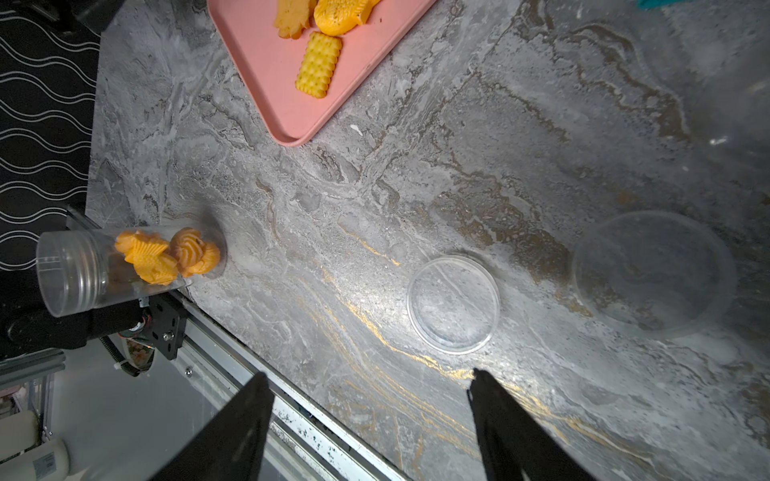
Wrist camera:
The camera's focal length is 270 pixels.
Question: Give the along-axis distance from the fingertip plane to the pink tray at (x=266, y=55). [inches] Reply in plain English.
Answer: 10.0 in along the approach axis.

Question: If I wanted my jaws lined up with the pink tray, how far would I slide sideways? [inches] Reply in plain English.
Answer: Something like 4.4 in left.

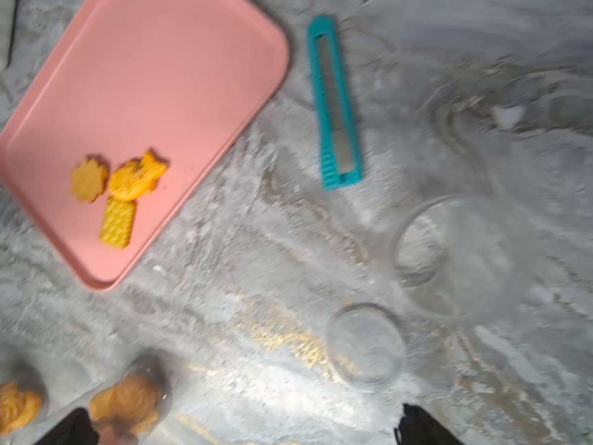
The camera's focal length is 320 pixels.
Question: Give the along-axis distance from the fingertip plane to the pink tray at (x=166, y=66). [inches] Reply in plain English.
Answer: 11.9 in along the approach axis.

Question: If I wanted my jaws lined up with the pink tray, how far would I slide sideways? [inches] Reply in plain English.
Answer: Something like 3.4 in left.

